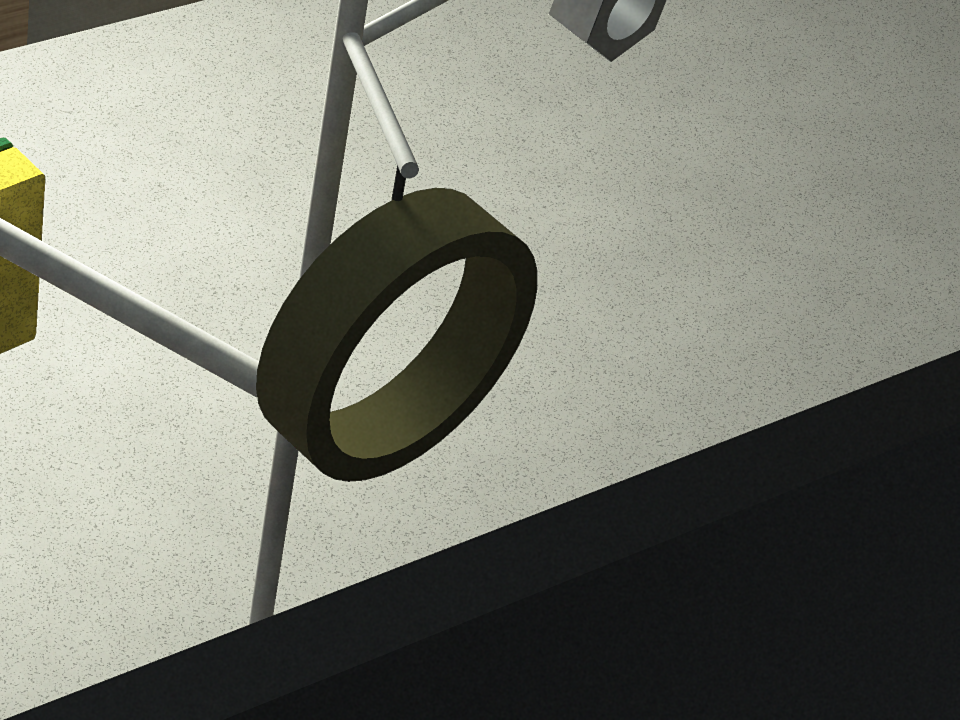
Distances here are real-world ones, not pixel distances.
The Euclidean distance from the spot at (142, 172) to the spot at (270, 685) measures 0.94m.
The camera sees the spot at (86, 580) at a depth of 1.26m.
From the lens, the spot at (271, 602) is about 1.05m away.
Of the spot at (201, 14) and the spot at (270, 685), the more distant from the viewpoint is the spot at (201, 14).
From the spot at (83, 305) to the spot at (201, 14) it is 0.27m.
